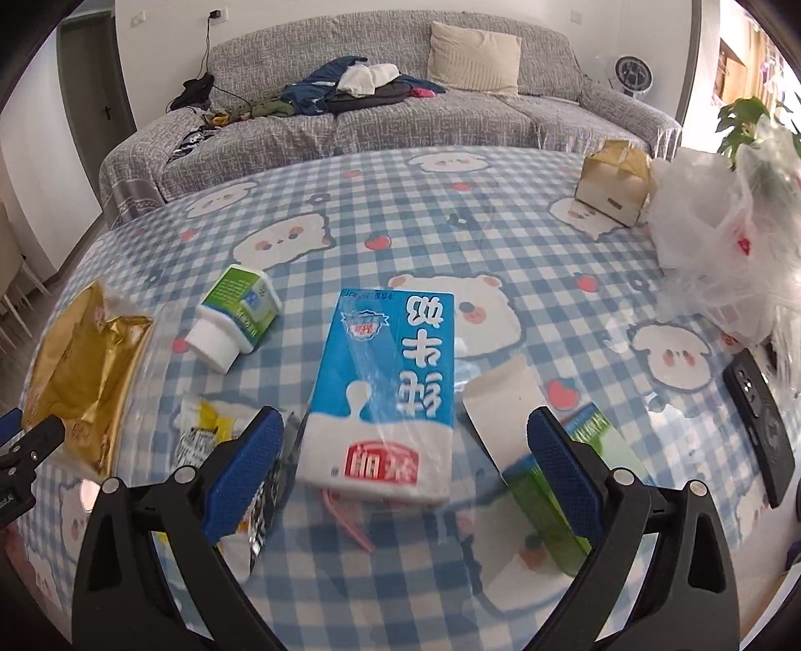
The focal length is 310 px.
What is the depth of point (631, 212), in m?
0.281
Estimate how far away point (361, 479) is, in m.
0.111
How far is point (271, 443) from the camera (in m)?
0.098
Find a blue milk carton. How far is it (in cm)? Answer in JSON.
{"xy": [379, 425], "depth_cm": 12.5}
